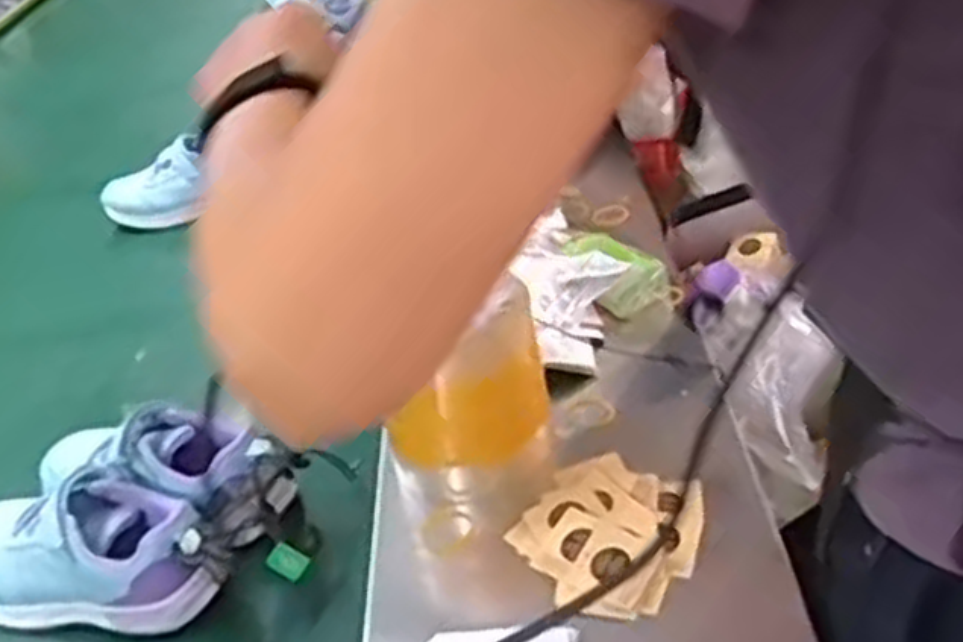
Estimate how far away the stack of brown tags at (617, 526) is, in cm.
64.4
